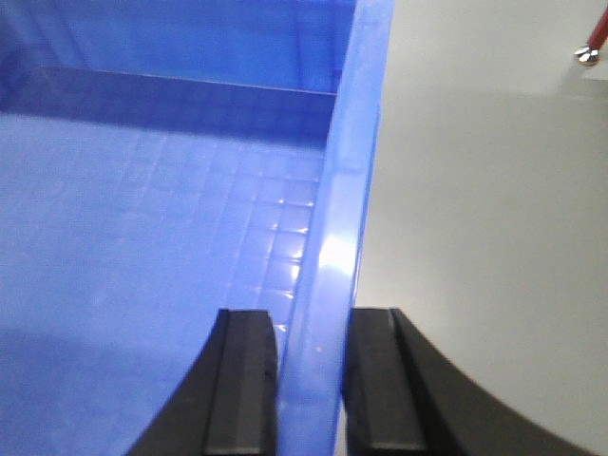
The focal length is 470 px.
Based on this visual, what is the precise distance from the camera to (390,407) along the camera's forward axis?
0.085 metres

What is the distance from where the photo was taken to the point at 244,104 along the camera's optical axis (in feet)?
1.191

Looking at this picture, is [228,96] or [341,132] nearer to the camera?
[341,132]

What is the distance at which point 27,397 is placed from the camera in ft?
0.921

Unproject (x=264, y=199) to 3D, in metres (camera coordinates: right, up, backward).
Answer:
(-0.028, 0.009, -0.339)

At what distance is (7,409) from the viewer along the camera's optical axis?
0.257m

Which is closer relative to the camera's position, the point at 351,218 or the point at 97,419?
the point at 351,218

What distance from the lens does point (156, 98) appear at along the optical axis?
375 mm

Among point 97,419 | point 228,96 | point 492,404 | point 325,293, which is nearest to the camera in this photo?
point 492,404

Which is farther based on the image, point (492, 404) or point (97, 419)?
point (97, 419)

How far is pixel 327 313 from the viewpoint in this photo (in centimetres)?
11.5

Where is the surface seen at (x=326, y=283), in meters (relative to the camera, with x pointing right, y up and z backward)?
(0.006, -0.019, -0.124)

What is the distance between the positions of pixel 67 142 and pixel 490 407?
37.0 cm

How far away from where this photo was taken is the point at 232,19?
1.292 ft

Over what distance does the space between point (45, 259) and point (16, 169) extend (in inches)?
3.47

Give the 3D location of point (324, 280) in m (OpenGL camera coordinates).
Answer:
(0.006, -0.018, -0.125)

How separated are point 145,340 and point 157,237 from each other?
0.221ft

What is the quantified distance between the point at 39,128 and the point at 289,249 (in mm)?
219

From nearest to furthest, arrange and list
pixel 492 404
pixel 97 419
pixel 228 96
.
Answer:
pixel 492 404
pixel 97 419
pixel 228 96

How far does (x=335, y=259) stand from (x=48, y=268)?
0.244 m

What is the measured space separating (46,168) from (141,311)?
0.157m

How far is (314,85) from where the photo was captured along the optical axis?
373 millimetres

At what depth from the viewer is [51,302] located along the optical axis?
0.942 ft
